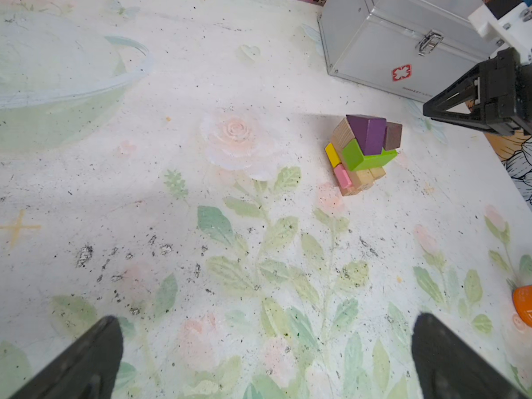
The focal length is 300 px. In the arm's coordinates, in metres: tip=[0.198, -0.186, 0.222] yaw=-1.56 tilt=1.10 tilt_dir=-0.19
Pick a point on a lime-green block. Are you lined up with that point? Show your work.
Lime-green block: at (358, 163)
Spot straight below the gripper: (175, 366)
Offset right in the image ≈ 0.176 m
Offset up in the image ≈ 0.195 m
Image right, in the arm's axes = (cos(yaw), sin(yaw)) = (cos(-1.56), sin(-1.56)) = (0.011, -1.000)
Image up, in the arm's axes = (-sin(yaw), cos(yaw)) = (1.000, 0.011)
Move = offset right * image right + offset up * image up = 0.176 * (0.011, -1.000) + 0.195 * (1.000, 0.011) = (0.197, -0.174) m
Goal = tip + move = (0.198, -0.186) + (0.197, -0.174) = (0.395, -0.360) m
Length of the move = sqrt(0.197^2 + (-0.174)^2) = 0.263 m
Lined up (within 0.02 m)? 0.263 >= 0.02, so no
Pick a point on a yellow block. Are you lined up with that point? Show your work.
Yellow block: at (329, 149)
Spot straight below the gripper: (175, 366)
Offset right in the image ≈ 0.166 m
Offset up in the image ≈ 0.240 m
Image right, in the arm's axes = (cos(yaw), sin(yaw)) = (cos(-1.56), sin(-1.56)) = (0.011, -1.000)
Image up, in the arm's axes = (-sin(yaw), cos(yaw)) = (1.000, 0.011)
Move = offset right * image right + offset up * image up = 0.166 * (0.011, -1.000) + 0.240 * (1.000, 0.011) = (0.242, -0.163) m
Goal = tip + move = (0.198, -0.186) + (0.242, -0.163) = (0.440, -0.349) m
Length of the move = sqrt(0.242^2 + (-0.163)^2) = 0.292 m
Lined up (within 0.02 m)? 0.292 >= 0.02, so no
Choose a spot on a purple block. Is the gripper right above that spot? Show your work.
Purple block: at (367, 127)
Spot straight below the gripper: (175, 366)
Offset right in the image ≈ 0.170 m
Offset up in the image ≈ 0.220 m
Image right, in the arm's axes = (cos(yaw), sin(yaw)) = (cos(-1.56), sin(-1.56)) = (0.011, -1.000)
Image up, in the arm's axes = (-sin(yaw), cos(yaw)) = (1.000, 0.011)
Move = offset right * image right + offset up * image up = 0.170 * (0.011, -1.000) + 0.220 * (1.000, 0.011) = (0.222, -0.168) m
Goal = tip + move = (0.198, -0.186) + (0.222, -0.168) = (0.420, -0.354) m
Length of the move = sqrt(0.222^2 + (-0.168)^2) = 0.278 m
Lined up (within 0.02 m)? 0.278 >= 0.02, so no
